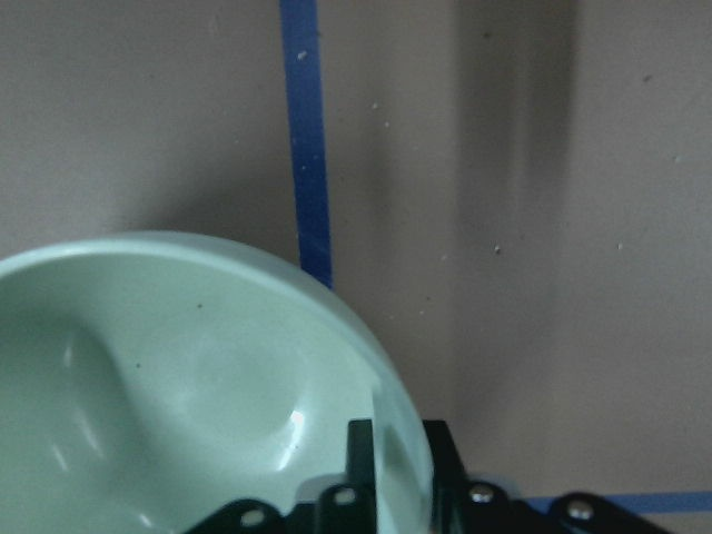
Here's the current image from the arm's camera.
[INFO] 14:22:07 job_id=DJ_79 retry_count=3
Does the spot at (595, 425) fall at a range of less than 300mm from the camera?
yes
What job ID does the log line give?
DJ_79
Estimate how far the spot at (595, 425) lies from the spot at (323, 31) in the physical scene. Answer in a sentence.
A straight line from the spot at (323, 31) to the spot at (595, 425) would be 160mm long.
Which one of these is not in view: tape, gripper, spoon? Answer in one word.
Spoon
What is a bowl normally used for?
Holding food or liquids
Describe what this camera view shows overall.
A pale green, glossy piece of dishware fills the lower left, with black gripper fingers on either side of its rim. Beneath it is a dull grey-brown surface with small specks and strips of blue tape. Soft shadows fall across the surface.
